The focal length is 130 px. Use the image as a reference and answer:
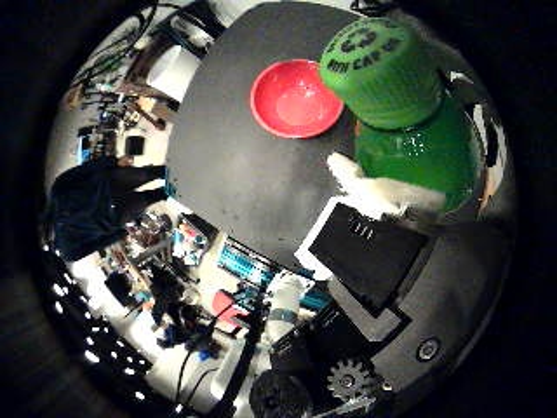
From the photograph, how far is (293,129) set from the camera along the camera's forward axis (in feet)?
0.737

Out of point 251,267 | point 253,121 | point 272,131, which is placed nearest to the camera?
point 272,131

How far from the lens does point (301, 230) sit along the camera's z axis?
1.006 feet

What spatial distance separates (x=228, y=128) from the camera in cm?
28.8

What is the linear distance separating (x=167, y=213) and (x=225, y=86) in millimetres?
1922

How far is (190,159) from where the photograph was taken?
1.098 feet

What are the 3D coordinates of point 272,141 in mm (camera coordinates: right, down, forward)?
(-7, -135, 274)

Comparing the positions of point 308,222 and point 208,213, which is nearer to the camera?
point 308,222

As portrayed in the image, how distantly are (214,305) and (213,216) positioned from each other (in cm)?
124.5

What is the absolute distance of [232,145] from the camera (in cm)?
29.7

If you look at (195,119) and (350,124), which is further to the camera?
(195,119)

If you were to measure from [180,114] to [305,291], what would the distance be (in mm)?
761

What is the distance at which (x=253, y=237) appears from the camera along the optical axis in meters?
0.343

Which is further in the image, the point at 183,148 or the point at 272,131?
the point at 183,148

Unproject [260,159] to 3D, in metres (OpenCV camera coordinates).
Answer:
(-0.034, -0.101, 0.290)

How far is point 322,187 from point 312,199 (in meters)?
0.034

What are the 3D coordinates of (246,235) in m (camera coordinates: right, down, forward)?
(-0.076, 0.080, 0.347)

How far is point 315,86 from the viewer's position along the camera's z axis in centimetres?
20.9

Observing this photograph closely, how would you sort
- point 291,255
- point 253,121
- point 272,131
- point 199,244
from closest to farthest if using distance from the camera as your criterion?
point 272,131, point 253,121, point 291,255, point 199,244

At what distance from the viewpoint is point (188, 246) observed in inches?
43.50

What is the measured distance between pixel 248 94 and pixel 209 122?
0.120 metres

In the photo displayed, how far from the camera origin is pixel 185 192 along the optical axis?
1.207 ft

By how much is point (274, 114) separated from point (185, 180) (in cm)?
30.8
